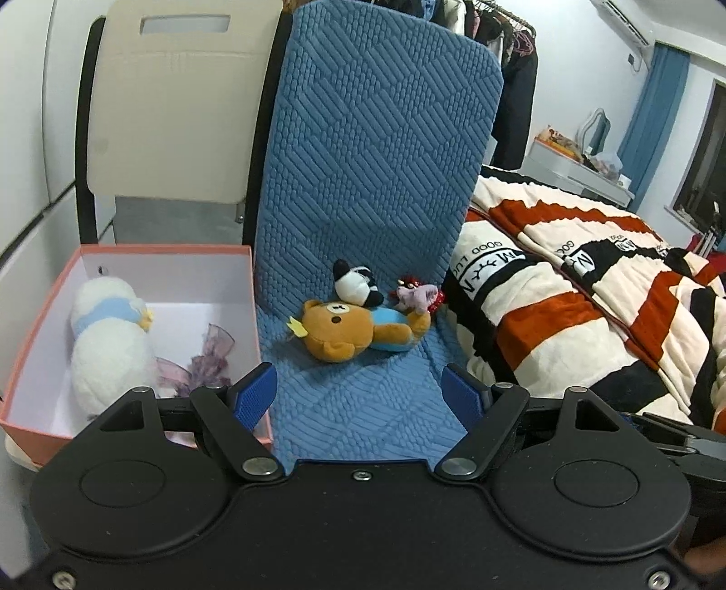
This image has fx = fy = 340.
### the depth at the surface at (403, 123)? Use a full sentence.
In camera coordinates, the surface at (403, 123) has a depth of 0.50 metres.

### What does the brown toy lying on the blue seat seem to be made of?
Soft plush fabric

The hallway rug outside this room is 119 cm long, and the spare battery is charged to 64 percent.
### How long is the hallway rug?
The hallway rug is 119 cm long.

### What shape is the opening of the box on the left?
Roughly rectangular

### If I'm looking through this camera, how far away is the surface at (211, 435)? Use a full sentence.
The camera sees the surface at (211, 435) at a depth of 0.07 metres.

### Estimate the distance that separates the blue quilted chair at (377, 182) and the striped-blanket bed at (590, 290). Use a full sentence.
The actual distance between the blue quilted chair at (377, 182) and the striped-blanket bed at (590, 290) is close to 0.48 metres.

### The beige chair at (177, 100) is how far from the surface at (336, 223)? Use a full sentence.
The distance from the surface at (336, 223) to the beige chair at (177, 100) is 0.34 metres.

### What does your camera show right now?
My black gripper is in front of a blue quilted chair with soft toys on its seat, beside an open box holding a white plush toy and a bed with a striped blanket.

